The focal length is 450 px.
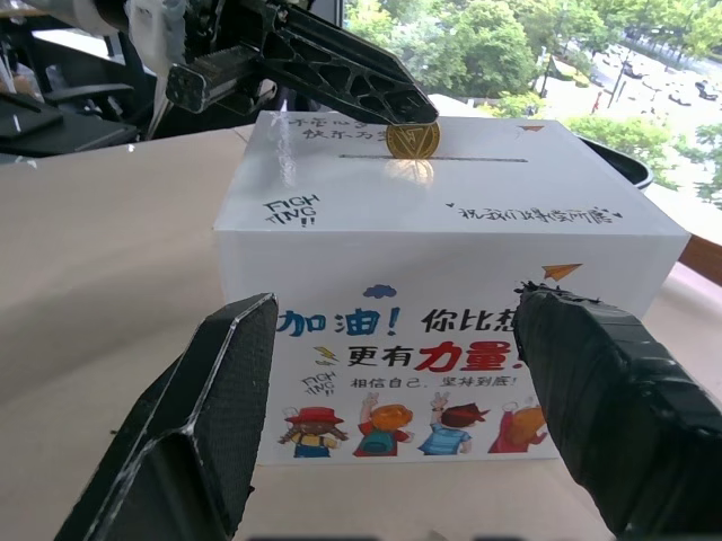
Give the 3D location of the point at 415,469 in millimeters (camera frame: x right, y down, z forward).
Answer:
(32, 104, 232)

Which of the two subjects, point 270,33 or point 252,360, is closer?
point 252,360

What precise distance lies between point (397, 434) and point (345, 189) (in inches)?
4.86

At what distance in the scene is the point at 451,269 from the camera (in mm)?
159

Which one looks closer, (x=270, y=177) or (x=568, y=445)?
(x=568, y=445)

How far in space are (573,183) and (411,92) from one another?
0.076m

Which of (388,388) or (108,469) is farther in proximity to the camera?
(388,388)

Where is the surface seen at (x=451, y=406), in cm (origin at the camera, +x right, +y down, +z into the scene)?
(4.5, 6.2, 20.3)

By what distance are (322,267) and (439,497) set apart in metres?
0.141

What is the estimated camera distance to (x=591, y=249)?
0.151m

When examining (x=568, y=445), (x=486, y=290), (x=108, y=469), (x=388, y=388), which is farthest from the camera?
(x=388, y=388)

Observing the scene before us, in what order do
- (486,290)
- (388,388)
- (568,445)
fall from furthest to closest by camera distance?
1. (388,388)
2. (486,290)
3. (568,445)

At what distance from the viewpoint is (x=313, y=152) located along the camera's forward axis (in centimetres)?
19.5

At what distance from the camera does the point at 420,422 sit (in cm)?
21.0

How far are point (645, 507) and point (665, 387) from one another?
0.059 feet

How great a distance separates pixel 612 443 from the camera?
0.068 metres

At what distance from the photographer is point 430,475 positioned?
0.229 metres

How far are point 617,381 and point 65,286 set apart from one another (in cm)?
37.4

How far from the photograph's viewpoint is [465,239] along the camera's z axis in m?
0.152

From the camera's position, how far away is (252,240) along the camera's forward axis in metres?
0.150

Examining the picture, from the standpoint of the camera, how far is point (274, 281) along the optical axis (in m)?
0.161

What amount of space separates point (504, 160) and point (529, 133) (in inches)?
1.49

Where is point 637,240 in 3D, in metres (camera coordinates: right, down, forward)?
(0.096, -0.010, 0.149)
